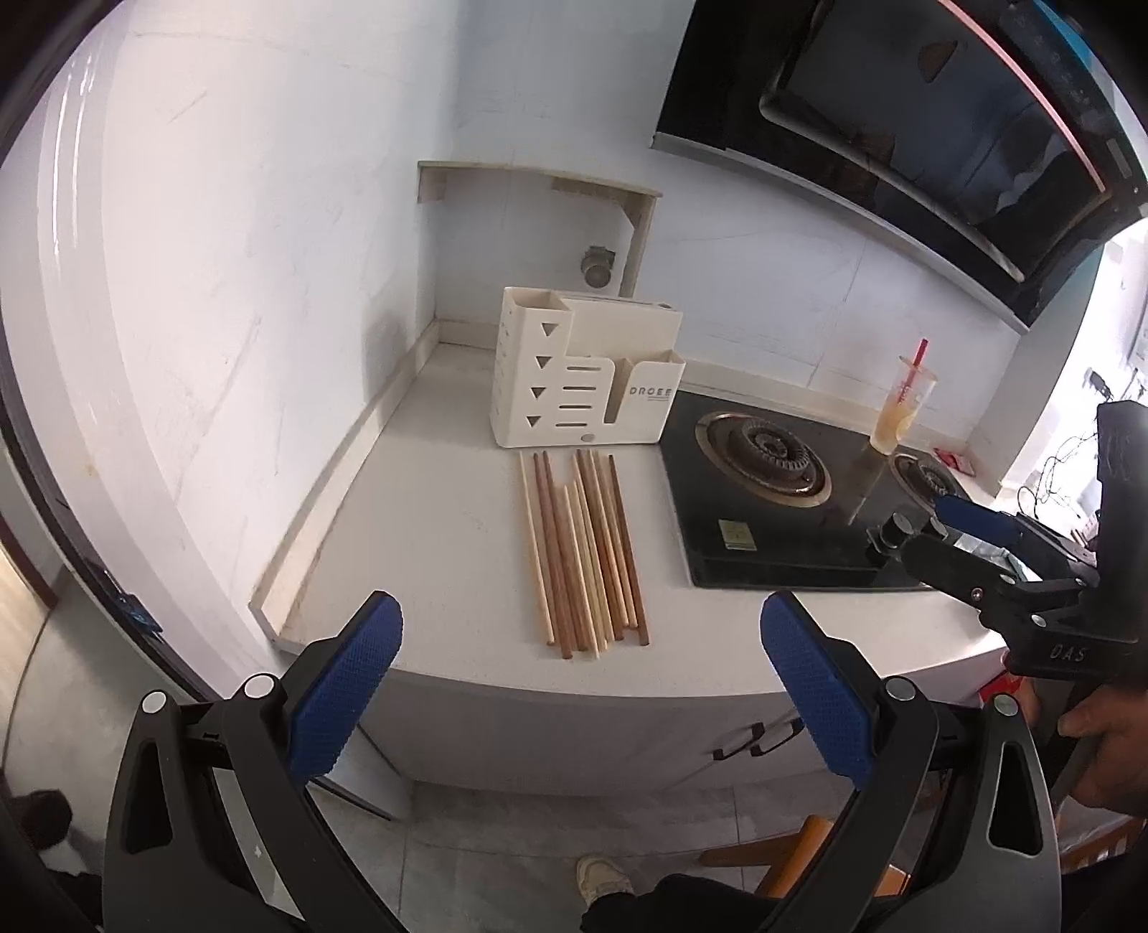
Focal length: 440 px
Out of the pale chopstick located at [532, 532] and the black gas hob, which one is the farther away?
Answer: The black gas hob
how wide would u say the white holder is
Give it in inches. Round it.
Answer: 8 inches
